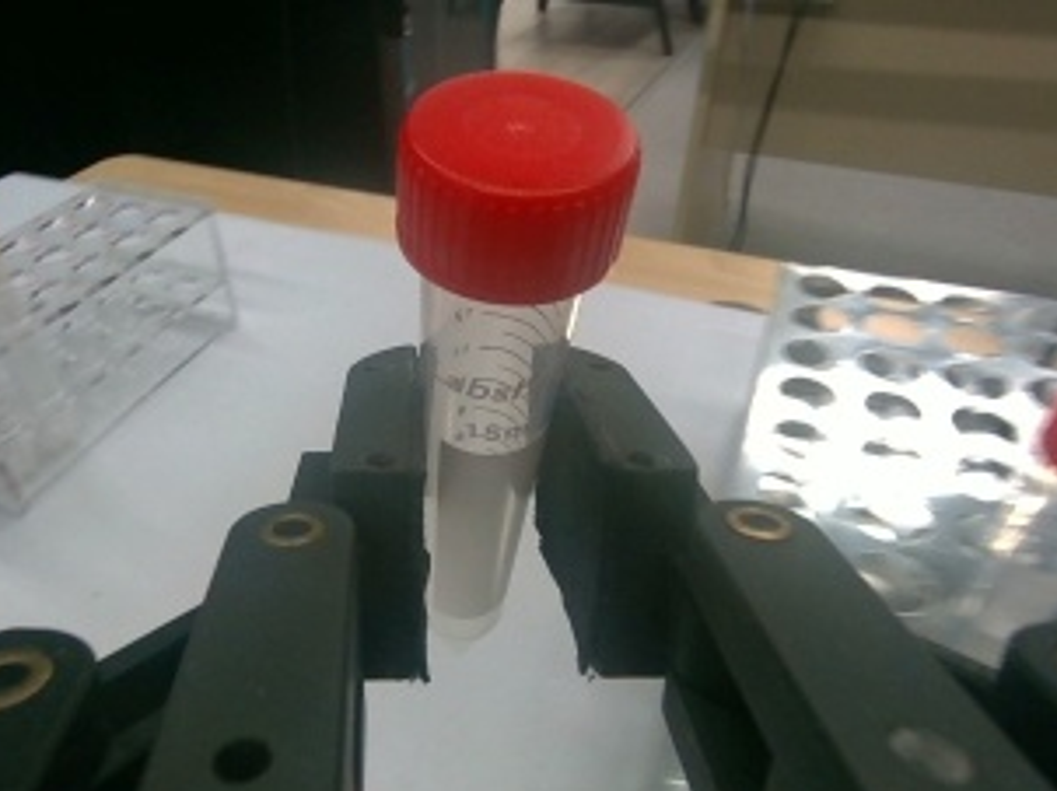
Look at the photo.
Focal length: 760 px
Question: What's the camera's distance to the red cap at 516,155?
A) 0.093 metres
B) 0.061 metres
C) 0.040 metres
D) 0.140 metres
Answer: B

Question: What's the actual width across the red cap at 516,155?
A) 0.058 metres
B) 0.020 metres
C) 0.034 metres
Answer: B

